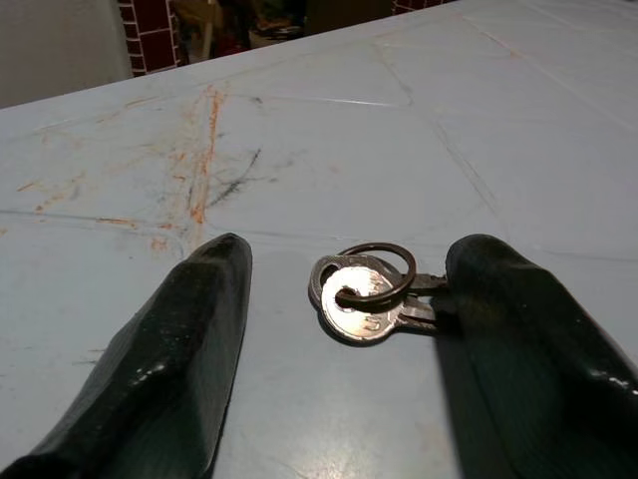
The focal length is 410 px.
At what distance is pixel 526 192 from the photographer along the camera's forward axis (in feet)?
0.545

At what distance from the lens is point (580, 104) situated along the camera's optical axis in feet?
0.821

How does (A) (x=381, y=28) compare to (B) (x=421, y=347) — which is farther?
(A) (x=381, y=28)

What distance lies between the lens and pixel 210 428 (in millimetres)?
76

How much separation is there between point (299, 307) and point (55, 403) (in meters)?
0.060

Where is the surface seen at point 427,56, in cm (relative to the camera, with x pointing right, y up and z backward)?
(7.8, 13.3, -29.6)

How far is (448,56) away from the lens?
0.985 ft

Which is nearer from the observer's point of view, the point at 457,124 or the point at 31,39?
the point at 457,124

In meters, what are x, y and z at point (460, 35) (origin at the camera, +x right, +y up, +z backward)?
(0.121, 0.175, -0.347)

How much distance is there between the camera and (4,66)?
46.7 cm

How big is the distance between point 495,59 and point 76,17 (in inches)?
19.39

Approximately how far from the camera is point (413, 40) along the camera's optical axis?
1.058 ft

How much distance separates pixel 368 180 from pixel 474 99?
0.399 ft

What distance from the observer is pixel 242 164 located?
0.542 ft

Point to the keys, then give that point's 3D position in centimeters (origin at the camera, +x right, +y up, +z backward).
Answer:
(365, 293), at (1.2, -1.6, -11.3)

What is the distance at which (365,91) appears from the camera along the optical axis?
23.6 centimetres

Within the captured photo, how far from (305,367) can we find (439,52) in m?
0.287

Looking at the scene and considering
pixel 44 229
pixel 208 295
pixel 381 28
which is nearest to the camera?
pixel 208 295
